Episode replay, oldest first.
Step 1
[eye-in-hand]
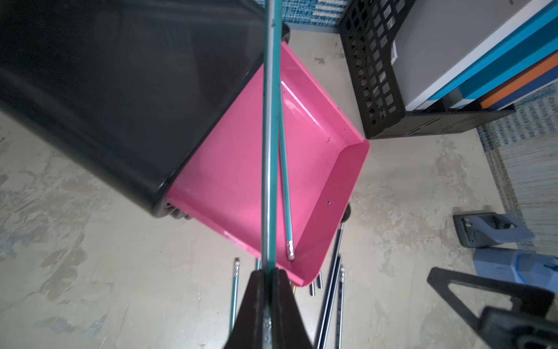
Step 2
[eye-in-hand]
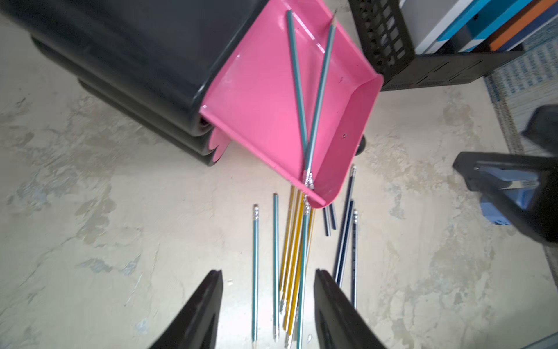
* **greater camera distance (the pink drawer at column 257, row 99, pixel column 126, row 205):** pixel column 126, row 205
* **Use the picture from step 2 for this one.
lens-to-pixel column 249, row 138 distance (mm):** 187
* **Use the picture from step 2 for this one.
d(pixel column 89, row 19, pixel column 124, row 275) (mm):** 263
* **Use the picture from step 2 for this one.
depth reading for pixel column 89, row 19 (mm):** 131
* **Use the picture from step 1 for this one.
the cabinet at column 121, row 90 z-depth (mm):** 120
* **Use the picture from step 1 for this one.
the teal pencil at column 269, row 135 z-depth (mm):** 74
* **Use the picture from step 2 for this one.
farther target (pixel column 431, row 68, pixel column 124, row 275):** pixel column 431, row 68
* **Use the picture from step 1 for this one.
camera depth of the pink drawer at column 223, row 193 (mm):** 177
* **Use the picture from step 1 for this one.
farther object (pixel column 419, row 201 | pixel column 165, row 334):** pixel column 419, row 201
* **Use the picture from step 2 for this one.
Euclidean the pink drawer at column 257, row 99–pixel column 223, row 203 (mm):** 159
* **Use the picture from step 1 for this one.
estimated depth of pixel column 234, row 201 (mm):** 181
